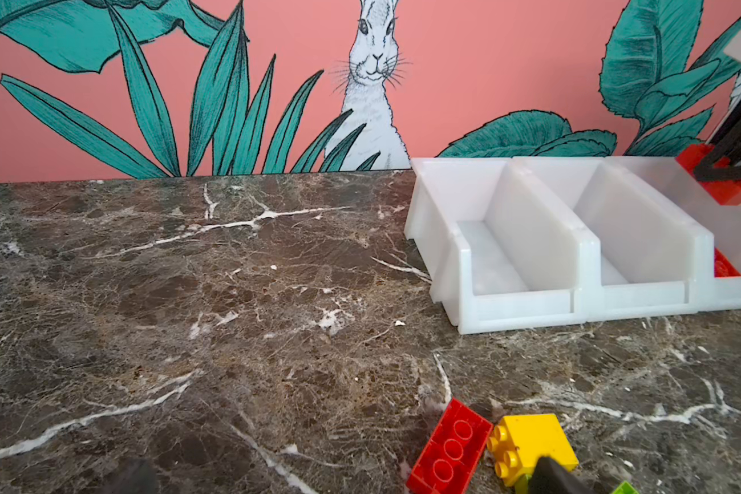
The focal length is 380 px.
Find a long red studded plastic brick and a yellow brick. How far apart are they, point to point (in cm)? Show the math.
Long red studded plastic brick: pixel (449, 457), depth ≈ 24.4 cm
Yellow brick: pixel (526, 438), depth ≈ 25.4 cm
Offset in the image plane ≈ 5.4 cm
Depth offset = 25.4 - 24.4 = 1.0 cm
Distance = √(offset in the image plane² + depth offset²) = √(5.4² + 1.0²) = 5.5 cm
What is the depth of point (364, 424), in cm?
28.5
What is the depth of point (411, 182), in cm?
53.4
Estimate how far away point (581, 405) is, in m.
0.309
